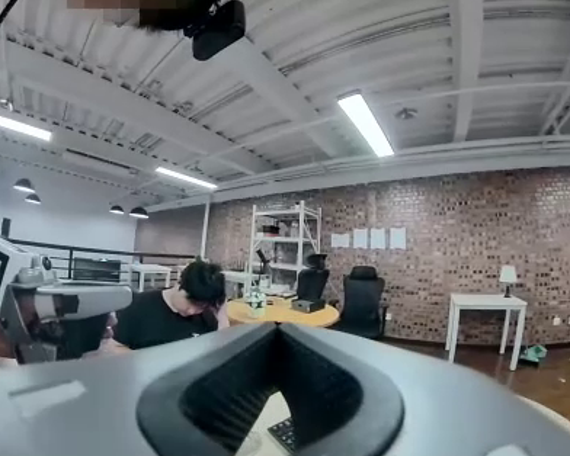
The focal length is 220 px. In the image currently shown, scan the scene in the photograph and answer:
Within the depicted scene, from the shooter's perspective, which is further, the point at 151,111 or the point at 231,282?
the point at 231,282

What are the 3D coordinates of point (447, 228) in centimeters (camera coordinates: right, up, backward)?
(212.4, -2.8, -254.5)

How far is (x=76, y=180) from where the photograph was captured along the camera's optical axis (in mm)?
3888

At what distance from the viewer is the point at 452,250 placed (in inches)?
97.42

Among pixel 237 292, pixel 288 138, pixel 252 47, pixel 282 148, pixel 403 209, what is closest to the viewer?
pixel 252 47

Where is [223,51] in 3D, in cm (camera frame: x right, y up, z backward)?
(-44.7, 128.5, -130.7)

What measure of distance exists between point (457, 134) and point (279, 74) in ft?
6.978

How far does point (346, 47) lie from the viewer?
58.94 inches

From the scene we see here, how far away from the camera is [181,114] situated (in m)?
2.596

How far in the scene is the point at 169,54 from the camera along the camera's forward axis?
1.575 meters

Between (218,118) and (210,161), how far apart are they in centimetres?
153.4

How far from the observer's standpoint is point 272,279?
157.34 inches

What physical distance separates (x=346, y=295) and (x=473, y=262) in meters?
1.688

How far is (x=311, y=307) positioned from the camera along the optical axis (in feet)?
5.742

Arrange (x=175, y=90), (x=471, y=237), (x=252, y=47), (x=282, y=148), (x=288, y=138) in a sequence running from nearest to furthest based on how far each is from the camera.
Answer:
(x=252, y=47) → (x=175, y=90) → (x=471, y=237) → (x=288, y=138) → (x=282, y=148)

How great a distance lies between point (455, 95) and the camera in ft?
5.499

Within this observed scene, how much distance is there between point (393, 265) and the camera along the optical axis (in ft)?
9.516

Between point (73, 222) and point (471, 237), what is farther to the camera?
point (73, 222)

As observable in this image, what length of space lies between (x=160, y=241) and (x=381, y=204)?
17.110 ft

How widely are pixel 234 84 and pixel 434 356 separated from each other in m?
3.860

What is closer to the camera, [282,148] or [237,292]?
[282,148]

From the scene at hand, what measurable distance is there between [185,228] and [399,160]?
4685 mm

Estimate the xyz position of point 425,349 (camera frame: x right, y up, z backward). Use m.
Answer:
(1.797, -1.573, -2.398)
